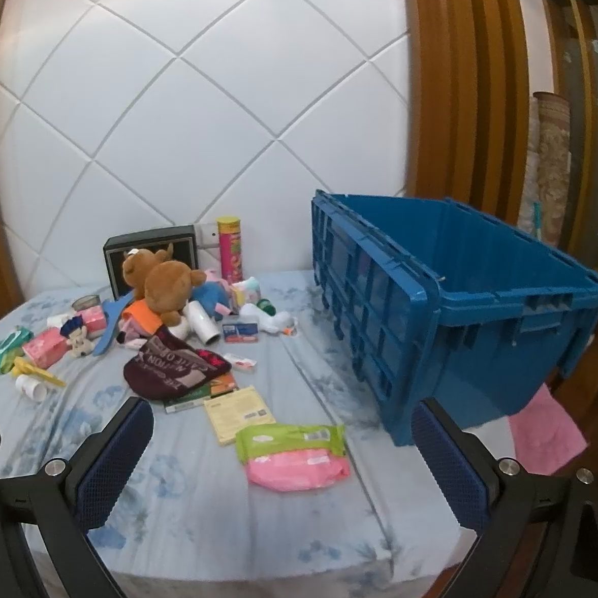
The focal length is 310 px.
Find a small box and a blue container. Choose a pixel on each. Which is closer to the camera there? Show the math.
Small box: at (236, 333), depth ≈ 69.3 cm
Blue container: at (450, 306), depth ≈ 27.4 cm
Depths: 27.4 < 69.3
Closer: blue container
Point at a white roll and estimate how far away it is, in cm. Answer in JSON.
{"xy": [208, 331], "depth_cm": 67.9}
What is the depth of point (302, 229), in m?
1.024
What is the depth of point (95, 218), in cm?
89.5
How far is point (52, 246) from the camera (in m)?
0.905
